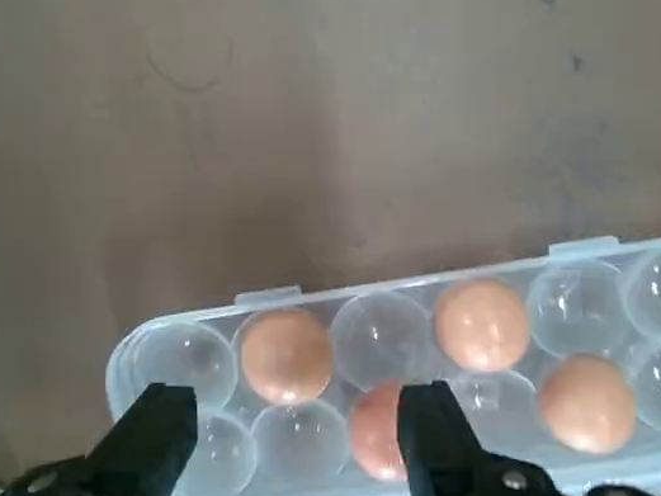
Determine whether pixel 454,477 or pixel 536,280 is closer to the camera.
pixel 454,477
Range to pixel 355,319?
24 centimetres
Estimate depth: pixel 123,135.
24 centimetres
Quick one: depth of pixel 487,90?
24 centimetres
